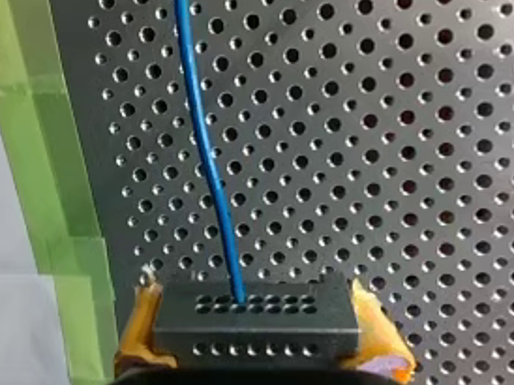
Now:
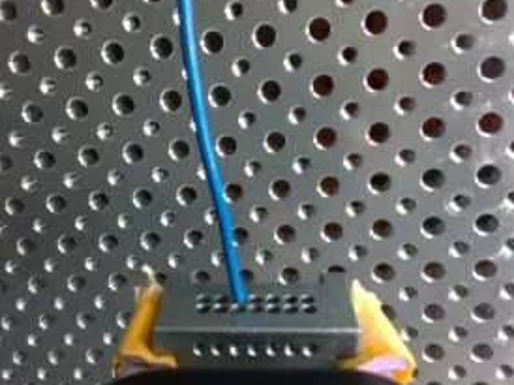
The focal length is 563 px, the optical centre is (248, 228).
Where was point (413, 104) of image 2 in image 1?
[469, 232]
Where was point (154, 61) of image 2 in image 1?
[298, 202]
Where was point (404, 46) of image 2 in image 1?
[463, 196]
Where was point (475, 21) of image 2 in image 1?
[509, 185]
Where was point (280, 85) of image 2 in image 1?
[381, 219]
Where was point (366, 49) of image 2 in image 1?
[439, 199]
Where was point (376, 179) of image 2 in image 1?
[441, 276]
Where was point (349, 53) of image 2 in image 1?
[427, 200]
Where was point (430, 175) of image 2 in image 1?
[479, 275]
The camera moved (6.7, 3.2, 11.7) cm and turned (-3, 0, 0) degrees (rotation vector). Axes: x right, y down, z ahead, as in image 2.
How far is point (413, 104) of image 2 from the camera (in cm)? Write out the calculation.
Same point in image 1: (469, 232)
Lens distortion: small
Corrected for the turn = (469, 232) rotated by (3, 0, 0) degrees = (469, 203)
Parallax in y = 203 − 104 = 99 px
Pixels from centre = 203 − 228 = -25 px
Depth = (focal length × move down − pixels from centre × move ahead) ÷ parallax = (563 × 3.2 − (-25) × 11.7) ÷ 99 = (1801.6 − (-292.5)) ÷ 99 = 2094.1 ÷ 99 = 21.2 cm
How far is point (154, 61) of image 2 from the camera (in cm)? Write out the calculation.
Same point in image 1: (298, 202)
Lens distortion: small
Corrected for the turn = (298, 202) rotated by (3, 0, 0) degrees = (298, 172)
Parallax in x = 298 − 154 = 144 px
Pixels from centre = 298 − 248 = 50 px
Depth = (focal length × move right − pixels from centre × move ahead) ÷ parallax = (563 × 6.7 − 50 × 11.7) ÷ 144 = (3772.1 − 585) ÷ 144 = 3187.1 ÷ 144 = 22.1 cm
